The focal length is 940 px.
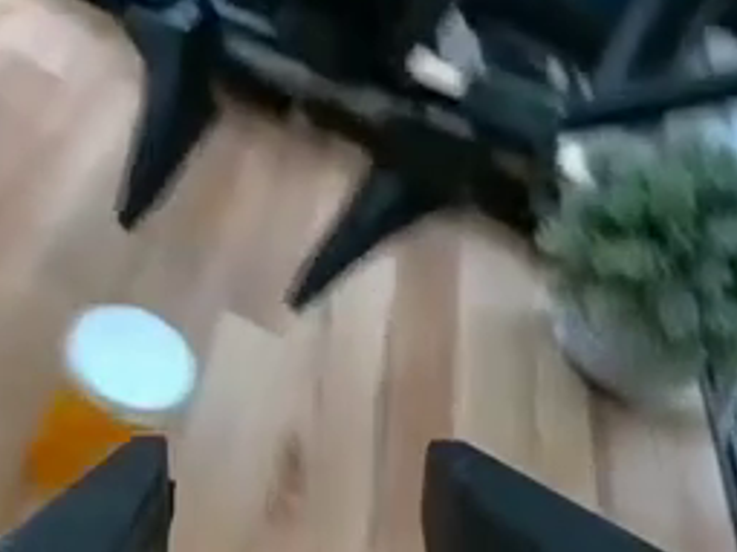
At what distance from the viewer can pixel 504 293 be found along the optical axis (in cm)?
59.7

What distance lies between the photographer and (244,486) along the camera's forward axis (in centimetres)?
38.9

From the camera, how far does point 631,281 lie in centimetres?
50.3

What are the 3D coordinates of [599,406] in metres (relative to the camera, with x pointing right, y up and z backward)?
(0.132, -0.076, -0.567)

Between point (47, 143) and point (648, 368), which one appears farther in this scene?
point (648, 368)

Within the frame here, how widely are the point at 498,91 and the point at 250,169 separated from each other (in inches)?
8.46

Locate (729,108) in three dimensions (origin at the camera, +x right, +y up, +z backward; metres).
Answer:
(0.207, 0.097, -0.586)

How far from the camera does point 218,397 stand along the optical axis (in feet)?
1.357

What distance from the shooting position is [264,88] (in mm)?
610

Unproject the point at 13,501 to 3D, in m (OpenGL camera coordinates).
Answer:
(-0.130, -0.083, -0.326)

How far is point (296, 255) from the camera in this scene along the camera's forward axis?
51.3 cm

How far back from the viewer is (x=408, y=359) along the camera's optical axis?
1.656 ft

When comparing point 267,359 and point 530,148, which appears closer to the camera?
point 530,148

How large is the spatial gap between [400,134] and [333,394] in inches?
5.53

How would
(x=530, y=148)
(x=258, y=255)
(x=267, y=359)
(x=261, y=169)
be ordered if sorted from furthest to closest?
(x=261, y=169), (x=258, y=255), (x=267, y=359), (x=530, y=148)

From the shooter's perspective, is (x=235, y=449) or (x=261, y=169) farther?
(x=261, y=169)

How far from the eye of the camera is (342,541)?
1.301 feet

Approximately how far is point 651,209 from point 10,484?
13.50 inches

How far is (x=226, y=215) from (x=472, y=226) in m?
0.191

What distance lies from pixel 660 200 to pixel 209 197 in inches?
9.18

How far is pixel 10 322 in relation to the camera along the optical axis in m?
0.380

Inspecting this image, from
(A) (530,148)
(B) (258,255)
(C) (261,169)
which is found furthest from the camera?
(C) (261,169)

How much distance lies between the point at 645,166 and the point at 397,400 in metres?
0.181
